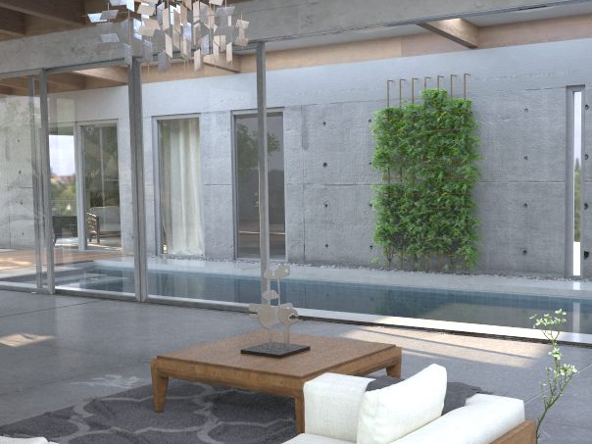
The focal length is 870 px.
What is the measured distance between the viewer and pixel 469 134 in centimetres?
1165

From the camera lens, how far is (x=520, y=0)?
22.8ft

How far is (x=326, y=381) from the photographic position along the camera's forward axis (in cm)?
374

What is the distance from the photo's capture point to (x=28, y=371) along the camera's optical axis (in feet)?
21.0

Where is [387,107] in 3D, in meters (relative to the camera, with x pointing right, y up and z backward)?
(1.31, 1.63, -12.36)

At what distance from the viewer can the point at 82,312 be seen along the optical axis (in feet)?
30.4

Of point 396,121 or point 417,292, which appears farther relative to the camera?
point 396,121

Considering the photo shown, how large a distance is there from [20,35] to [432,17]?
5554mm

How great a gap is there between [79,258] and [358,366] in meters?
6.34

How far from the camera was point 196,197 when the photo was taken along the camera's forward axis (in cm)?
935

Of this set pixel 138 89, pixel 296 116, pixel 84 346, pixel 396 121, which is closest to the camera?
pixel 84 346

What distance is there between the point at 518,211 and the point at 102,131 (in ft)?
17.9

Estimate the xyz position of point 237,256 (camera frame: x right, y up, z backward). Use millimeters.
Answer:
(-603, -358, -9051)

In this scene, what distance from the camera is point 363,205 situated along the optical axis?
13.0m

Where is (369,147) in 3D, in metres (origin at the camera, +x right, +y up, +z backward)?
(1.08, 1.10, -12.85)

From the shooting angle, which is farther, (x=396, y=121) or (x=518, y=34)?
(x=396, y=121)

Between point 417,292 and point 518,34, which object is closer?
point 417,292

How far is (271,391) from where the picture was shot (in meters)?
4.63

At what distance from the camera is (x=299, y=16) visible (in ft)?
27.0

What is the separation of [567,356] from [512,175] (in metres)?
5.35

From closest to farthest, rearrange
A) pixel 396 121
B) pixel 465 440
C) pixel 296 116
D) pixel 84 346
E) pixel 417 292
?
1. pixel 465 440
2. pixel 84 346
3. pixel 417 292
4. pixel 396 121
5. pixel 296 116

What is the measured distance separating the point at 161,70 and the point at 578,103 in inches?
312

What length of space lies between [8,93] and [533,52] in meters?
6.71
